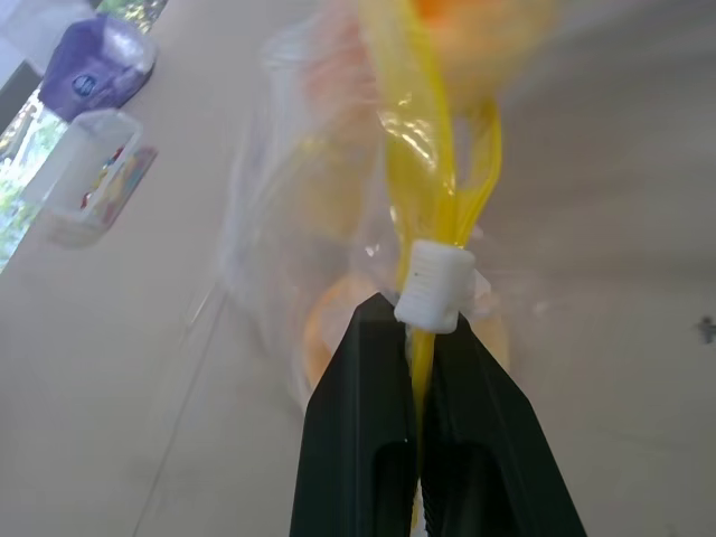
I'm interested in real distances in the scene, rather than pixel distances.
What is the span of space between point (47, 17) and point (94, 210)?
0.914 ft

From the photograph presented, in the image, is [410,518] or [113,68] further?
[113,68]

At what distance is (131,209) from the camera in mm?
370

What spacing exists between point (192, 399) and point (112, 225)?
0.226 m

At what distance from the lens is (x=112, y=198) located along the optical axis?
374mm

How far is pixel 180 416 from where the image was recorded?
220 millimetres

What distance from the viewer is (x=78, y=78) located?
47.8 cm

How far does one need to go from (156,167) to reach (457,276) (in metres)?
0.378

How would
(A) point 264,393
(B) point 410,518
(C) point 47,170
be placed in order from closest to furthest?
(B) point 410,518 → (A) point 264,393 → (C) point 47,170

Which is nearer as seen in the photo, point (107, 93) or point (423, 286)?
point (423, 286)

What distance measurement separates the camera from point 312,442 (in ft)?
0.204

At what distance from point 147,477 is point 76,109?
0.445 m

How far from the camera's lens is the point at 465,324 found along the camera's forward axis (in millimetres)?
75

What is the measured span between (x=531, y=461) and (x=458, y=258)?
31 mm

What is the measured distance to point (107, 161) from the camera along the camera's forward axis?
1.379 ft

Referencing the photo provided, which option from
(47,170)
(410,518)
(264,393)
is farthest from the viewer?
(47,170)

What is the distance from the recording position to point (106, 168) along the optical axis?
1.369 ft

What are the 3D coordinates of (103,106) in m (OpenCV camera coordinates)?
(-0.286, -0.188, 0.494)

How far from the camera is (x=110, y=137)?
41.5cm

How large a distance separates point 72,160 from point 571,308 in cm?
45.1

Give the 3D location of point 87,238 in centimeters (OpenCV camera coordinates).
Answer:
(-23.8, -3.0, 38.9)

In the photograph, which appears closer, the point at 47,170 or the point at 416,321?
the point at 416,321

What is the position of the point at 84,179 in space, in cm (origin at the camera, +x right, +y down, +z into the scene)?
(-26.2, -9.0, 42.1)
